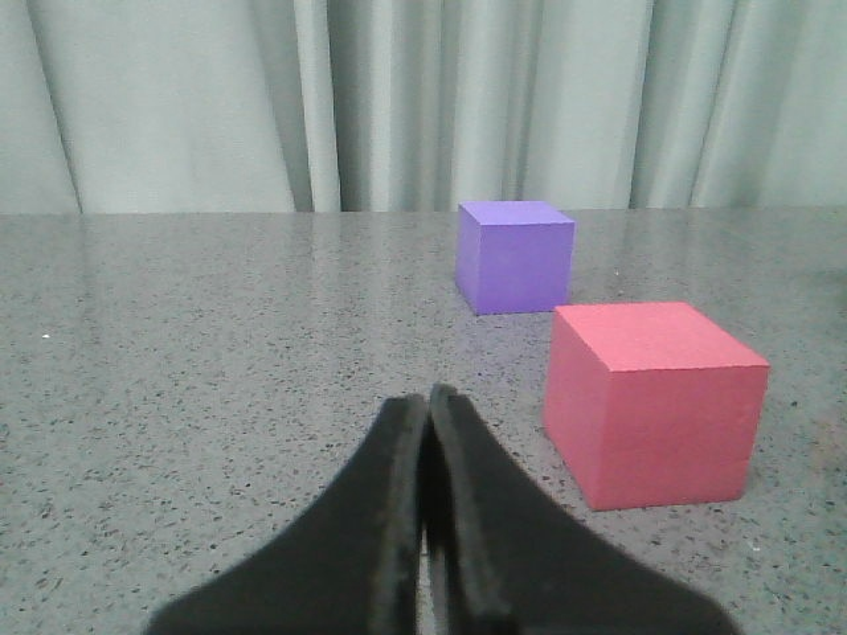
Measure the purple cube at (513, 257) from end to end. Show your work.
True span ≈ 7.7 cm
Edges: (457, 257), (571, 257)
Span in pixels = 571 - 457 = 114 px
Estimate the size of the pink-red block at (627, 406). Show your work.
True span ≈ 8.5 cm
Edges: (544, 406), (761, 406)
Span in pixels = 761 - 544 = 217 px
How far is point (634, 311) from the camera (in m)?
0.271
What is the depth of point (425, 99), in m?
0.655
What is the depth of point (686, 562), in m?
0.219
